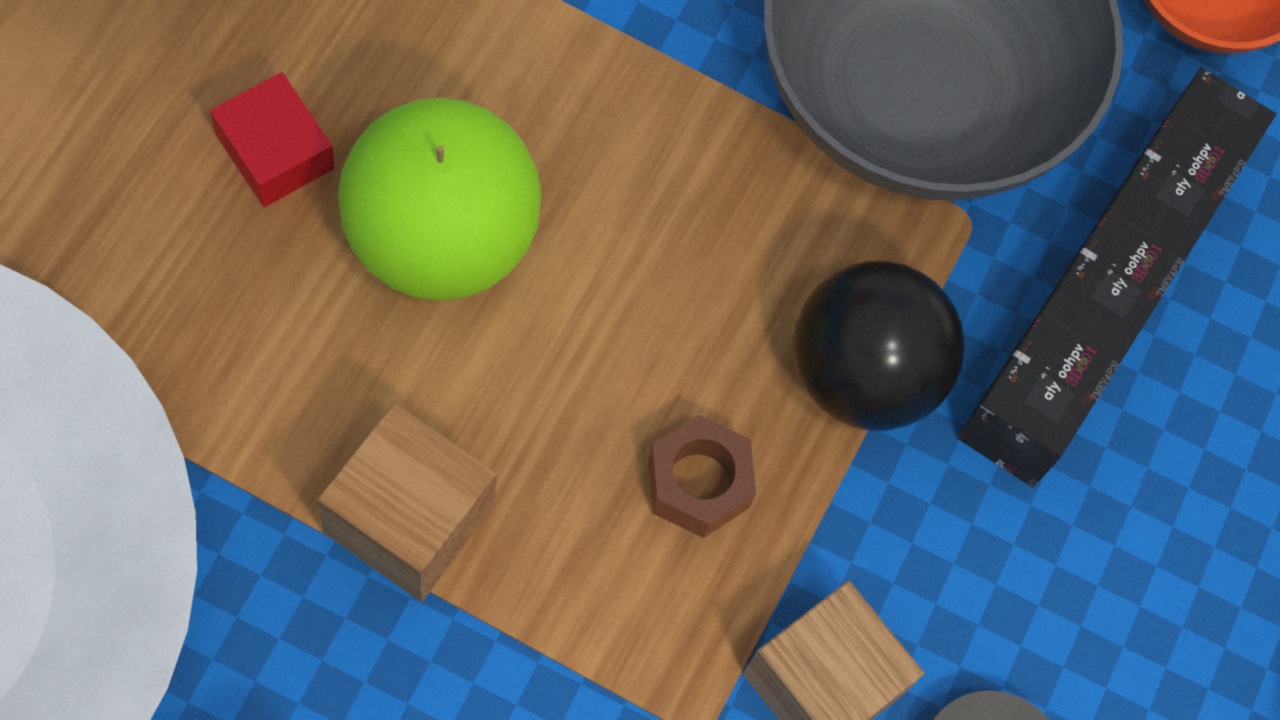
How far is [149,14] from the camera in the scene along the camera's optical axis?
91.3cm

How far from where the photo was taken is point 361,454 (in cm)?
80.7

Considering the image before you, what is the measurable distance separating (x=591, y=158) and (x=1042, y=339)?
20.1cm

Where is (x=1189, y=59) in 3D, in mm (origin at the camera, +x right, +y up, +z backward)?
(239, 131, -951)

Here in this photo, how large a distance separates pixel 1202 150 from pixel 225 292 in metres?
0.399

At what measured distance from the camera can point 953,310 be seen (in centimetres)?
84.2

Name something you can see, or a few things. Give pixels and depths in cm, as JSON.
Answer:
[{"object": "block", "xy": [273, 139], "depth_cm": 87.4}, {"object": "nut", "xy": [714, 447], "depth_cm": 85.6}]

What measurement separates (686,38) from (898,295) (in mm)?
173

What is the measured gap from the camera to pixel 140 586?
0.817 m

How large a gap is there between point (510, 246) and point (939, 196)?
172mm

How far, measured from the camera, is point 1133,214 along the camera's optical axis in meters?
0.875

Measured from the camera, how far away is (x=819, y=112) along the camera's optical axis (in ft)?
2.987

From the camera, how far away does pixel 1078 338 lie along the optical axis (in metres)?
0.854

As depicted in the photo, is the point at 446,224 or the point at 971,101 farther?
the point at 971,101

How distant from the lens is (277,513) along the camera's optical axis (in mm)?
847

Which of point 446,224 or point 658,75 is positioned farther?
point 658,75

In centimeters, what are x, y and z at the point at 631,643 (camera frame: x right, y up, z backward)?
(-0.3, -10.9, -84.0)

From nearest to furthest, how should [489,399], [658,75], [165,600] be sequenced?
[165,600] → [489,399] → [658,75]
